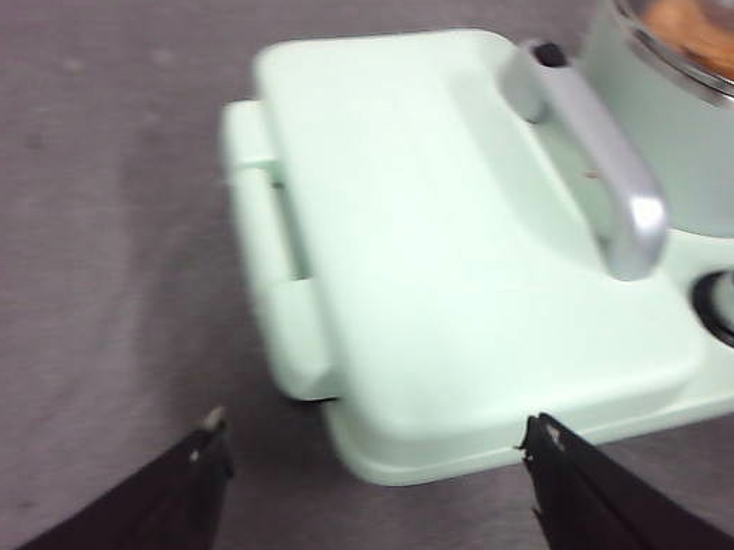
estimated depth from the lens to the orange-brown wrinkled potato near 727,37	35.6 cm
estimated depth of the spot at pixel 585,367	26.6 cm
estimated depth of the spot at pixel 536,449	11.1 cm
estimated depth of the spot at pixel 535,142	34.7 cm
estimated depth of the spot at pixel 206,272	38.8 cm
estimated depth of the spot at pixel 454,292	28.4 cm
